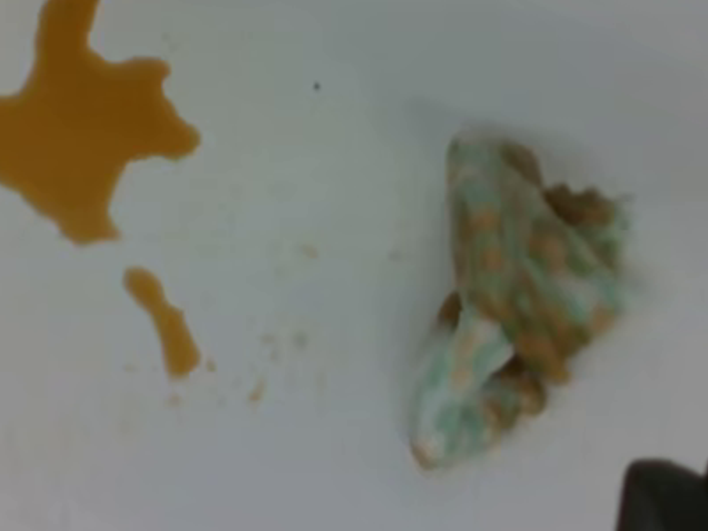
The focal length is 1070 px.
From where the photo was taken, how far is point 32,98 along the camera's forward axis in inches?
16.76

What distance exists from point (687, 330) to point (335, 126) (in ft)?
0.499

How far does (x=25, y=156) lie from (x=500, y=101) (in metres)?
0.191

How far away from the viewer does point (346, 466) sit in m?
0.381

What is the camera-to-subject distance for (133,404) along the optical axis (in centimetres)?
38.5

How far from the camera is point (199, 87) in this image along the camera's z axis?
0.434 m

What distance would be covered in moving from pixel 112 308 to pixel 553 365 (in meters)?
0.161

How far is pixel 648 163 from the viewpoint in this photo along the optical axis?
16.95 inches

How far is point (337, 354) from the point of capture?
1.298ft

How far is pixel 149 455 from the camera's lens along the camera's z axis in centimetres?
37.9

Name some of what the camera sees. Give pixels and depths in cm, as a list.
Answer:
- rag (514,292): 37.1 cm
- stain (71,124): 42.3 cm

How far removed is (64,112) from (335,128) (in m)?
0.109

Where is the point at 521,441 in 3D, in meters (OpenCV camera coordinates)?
(0.058, 0.062, 0.385)

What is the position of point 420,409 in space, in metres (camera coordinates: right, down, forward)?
(0.022, 0.048, 0.364)

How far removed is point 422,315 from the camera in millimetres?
404
